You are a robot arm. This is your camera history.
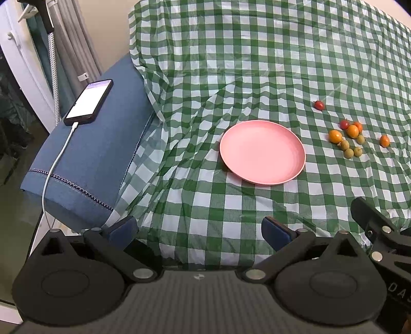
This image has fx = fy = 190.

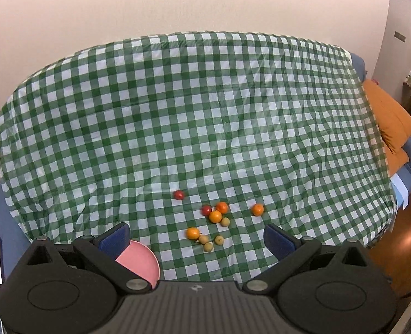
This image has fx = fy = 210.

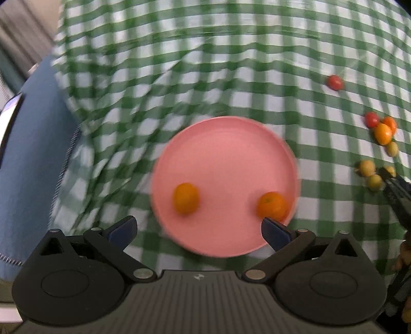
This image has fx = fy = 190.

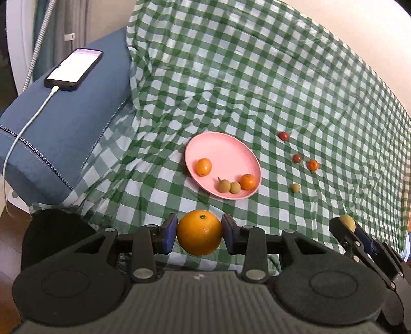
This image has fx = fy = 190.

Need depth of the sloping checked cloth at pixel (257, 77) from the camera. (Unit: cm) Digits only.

64

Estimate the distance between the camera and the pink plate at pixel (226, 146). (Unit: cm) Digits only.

51

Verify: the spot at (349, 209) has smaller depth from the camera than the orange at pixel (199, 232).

No.

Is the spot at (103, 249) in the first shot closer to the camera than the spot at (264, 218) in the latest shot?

Yes.

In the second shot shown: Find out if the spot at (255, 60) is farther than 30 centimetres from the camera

Yes.

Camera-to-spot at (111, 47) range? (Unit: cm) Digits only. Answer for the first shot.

80

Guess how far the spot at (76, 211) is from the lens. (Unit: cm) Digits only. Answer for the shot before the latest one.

26

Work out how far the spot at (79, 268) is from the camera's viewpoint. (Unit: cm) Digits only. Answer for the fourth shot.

5

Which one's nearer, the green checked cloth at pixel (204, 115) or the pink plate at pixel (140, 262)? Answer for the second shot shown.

pink plate

